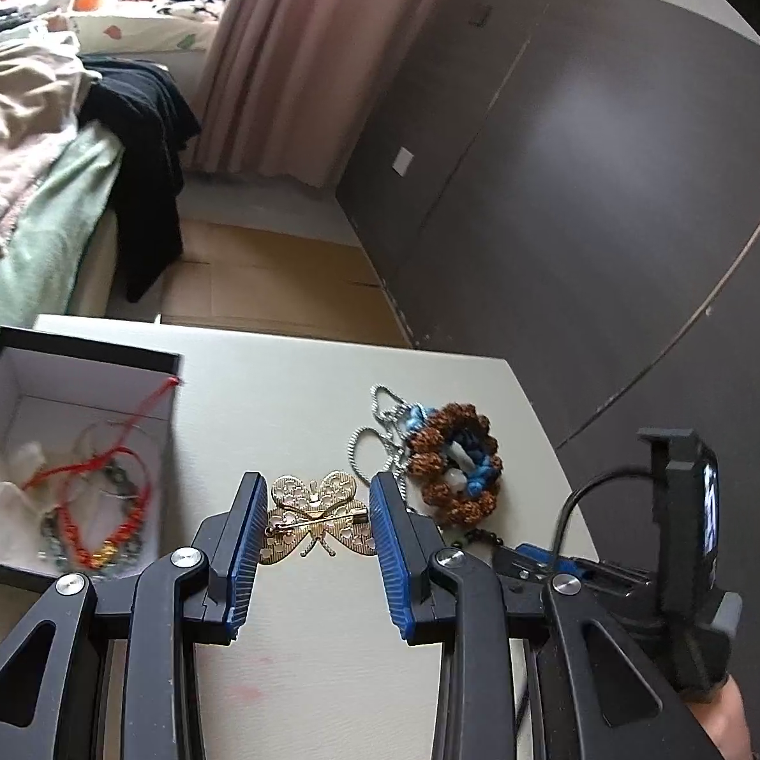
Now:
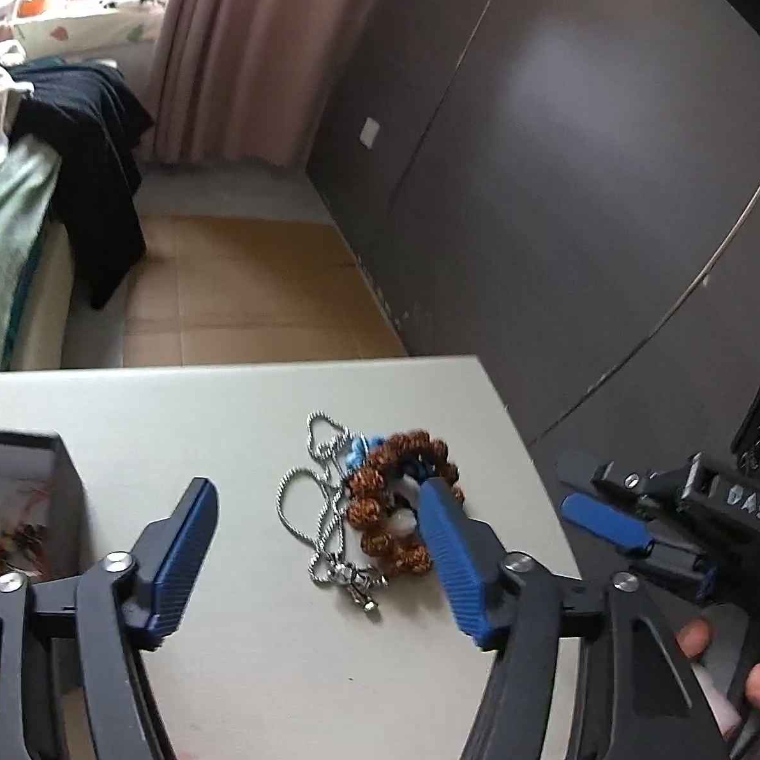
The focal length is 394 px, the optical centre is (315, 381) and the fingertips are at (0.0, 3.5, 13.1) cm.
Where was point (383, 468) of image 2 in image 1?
[442, 428]
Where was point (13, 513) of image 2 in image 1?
[107, 430]
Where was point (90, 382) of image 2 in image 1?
[175, 334]
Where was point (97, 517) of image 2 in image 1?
[180, 449]
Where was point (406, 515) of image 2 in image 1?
[458, 474]
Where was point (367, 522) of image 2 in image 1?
[431, 471]
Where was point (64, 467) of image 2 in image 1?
[167, 393]
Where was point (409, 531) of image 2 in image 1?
[460, 488]
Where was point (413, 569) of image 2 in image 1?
[465, 519]
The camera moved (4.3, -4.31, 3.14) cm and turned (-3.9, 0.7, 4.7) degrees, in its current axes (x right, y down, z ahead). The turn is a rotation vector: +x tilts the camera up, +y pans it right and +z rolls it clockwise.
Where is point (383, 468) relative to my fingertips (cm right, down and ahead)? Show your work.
Same point in image 1: (442, 428)
Lens distortion: small
Corrected for the turn = (442, 428) rotated by (3.9, -0.7, -4.7) degrees = (438, 391)
Disparity in y = 391 - 468 = -77 px
Pixels from centre = 391 - 381 = 10 px
Depth = (focal length * move down - pixels from centre * move ahead) / disparity = (394 * (-4.31) - 10 * 3.14) / (-77) = (-1698.14 - 31.4) / (-77) = -1729.54 / (-77) = 22.5 cm
Right of the camera ~ 4.0 cm
Down from the camera ~ 5.1 cm
From the fingertips = (right, down, depth) - fingertips = (4.0, 5.1, 22.5) - (0.0, 3.5, 13.1) = (4.0, 1.6, 9.4) cm
Between the fingers? no
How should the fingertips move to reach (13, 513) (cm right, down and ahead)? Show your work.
Same point in image 1: (107, 430)
Lens distortion: too large to triangulate
Estimated depth ~ 15.9 cm
Right of the camera ~ -16.5 cm
Down from the camera ~ 7.2 cm
From the fingertips = (right, down, depth) - fingertips = (-16.5, 7.2, 15.9) - (0.0, 3.5, 13.1) = (-16.5, 3.7, 2.8) cm
Between the fingers? no
